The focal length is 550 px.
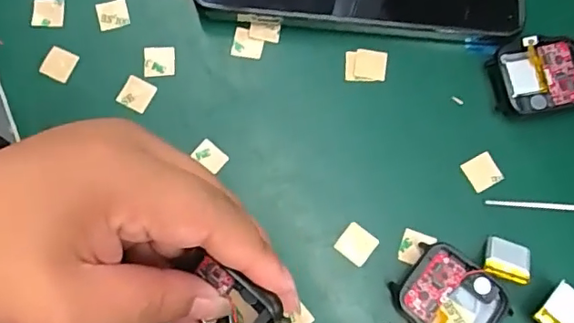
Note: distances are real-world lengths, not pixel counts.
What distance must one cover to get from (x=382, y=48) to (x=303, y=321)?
13.8 cm

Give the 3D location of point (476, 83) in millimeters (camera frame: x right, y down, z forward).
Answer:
(93, -38, 271)

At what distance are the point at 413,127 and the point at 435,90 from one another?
0.072ft

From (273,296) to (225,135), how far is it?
90 millimetres

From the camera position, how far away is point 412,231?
25.6 centimetres

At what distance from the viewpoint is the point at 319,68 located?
10.79 inches

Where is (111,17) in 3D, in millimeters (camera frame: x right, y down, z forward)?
(-90, -73, 282)

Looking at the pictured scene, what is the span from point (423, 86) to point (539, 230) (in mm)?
88

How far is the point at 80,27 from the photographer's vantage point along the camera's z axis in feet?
0.93

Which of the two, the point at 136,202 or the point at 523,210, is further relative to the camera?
the point at 523,210

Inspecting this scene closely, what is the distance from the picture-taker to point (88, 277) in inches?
7.44

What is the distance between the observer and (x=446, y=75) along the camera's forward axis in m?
0.27

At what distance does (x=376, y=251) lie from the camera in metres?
0.26

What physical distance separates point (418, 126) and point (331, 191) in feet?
0.18

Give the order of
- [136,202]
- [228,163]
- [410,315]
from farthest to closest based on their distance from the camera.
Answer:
[228,163] > [410,315] > [136,202]

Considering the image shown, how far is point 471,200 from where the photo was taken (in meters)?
0.26

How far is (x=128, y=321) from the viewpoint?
0.20 meters

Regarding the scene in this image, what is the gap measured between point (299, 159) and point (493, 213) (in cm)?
9.5

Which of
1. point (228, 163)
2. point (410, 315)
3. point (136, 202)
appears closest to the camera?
point (136, 202)

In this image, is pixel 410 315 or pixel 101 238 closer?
pixel 101 238

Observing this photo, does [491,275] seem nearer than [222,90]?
Yes

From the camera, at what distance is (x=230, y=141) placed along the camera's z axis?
26.8 centimetres

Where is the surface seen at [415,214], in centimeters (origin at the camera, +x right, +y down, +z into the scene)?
(6.0, 2.5, 25.9)
